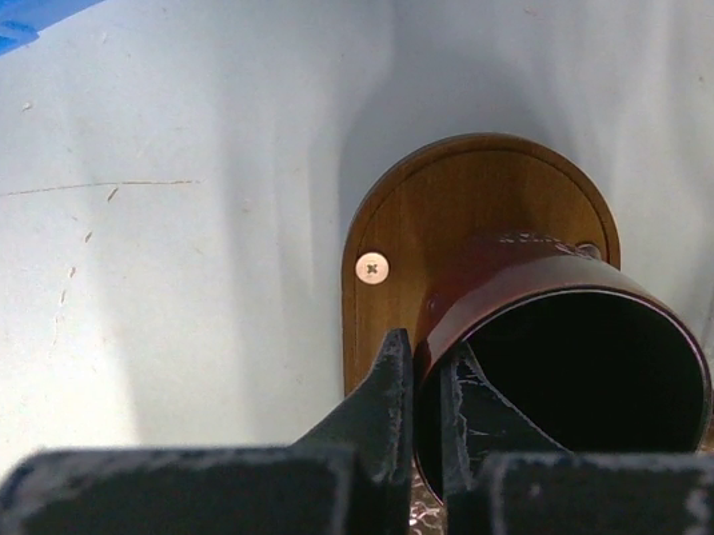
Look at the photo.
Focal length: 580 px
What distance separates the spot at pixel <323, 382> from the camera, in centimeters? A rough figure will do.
25
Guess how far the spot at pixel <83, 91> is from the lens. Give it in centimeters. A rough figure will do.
21
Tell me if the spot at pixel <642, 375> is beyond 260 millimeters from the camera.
no
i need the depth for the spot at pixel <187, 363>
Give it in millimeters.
244
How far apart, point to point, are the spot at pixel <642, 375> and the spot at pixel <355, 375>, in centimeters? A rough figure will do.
11
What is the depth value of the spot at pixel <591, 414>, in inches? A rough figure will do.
6
